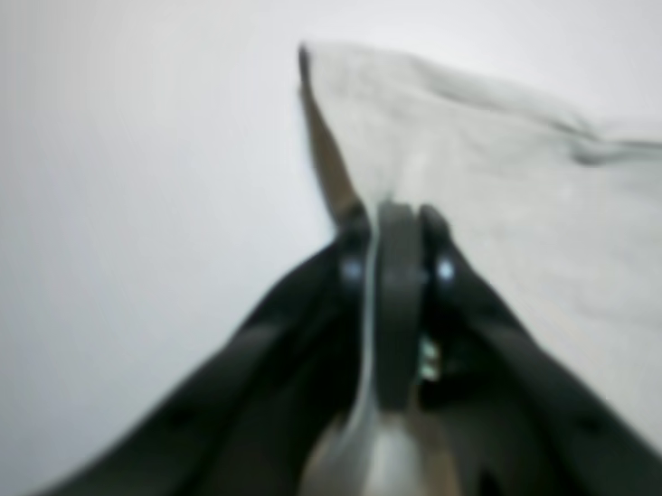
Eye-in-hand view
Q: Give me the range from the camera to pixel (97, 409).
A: 0.118 meters
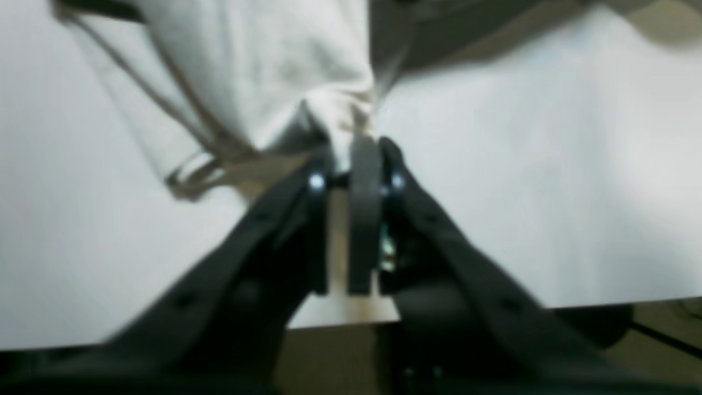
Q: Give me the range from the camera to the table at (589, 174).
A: 0.205 meters
